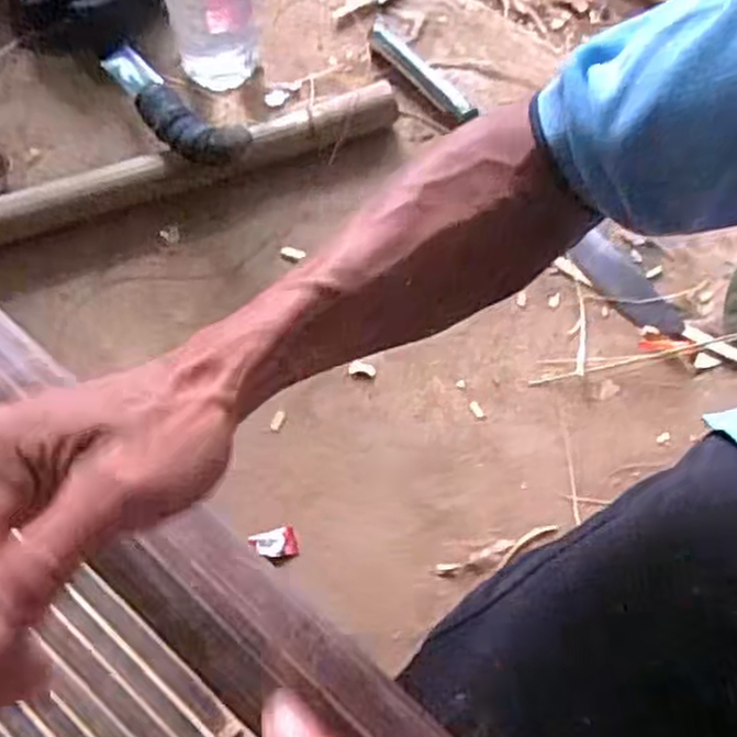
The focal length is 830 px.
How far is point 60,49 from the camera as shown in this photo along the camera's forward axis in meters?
0.891

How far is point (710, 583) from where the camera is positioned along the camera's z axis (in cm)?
51.9

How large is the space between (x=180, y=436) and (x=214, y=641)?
6.12 inches

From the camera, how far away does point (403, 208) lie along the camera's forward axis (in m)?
0.376

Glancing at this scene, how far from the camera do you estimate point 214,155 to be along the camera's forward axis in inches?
32.40

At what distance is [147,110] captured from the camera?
83.6 centimetres

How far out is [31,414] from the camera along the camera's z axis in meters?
0.282

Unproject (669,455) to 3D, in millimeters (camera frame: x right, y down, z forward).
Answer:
(286, 82, 788)

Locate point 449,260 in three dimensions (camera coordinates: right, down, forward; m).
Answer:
(0.038, -0.051, 0.390)

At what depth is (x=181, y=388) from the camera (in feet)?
1.011

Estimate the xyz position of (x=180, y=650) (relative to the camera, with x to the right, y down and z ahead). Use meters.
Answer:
(-0.090, 0.135, 0.400)

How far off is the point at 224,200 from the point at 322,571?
38.1cm

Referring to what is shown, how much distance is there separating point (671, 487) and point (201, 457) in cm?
34.5

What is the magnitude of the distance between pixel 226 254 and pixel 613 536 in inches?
19.21

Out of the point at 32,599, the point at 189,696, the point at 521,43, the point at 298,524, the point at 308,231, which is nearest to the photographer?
the point at 32,599

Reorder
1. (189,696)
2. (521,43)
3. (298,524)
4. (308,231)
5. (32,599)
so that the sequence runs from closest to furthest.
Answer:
1. (32,599)
2. (189,696)
3. (298,524)
4. (308,231)
5. (521,43)

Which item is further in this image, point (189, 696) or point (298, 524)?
point (298, 524)

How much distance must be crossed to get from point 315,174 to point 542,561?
0.504m

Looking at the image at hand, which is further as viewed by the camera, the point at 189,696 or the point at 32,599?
the point at 189,696

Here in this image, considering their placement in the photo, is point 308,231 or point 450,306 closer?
point 450,306

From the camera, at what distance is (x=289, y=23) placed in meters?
0.929

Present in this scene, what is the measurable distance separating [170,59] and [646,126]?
682 mm

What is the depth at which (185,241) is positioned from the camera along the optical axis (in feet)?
2.761
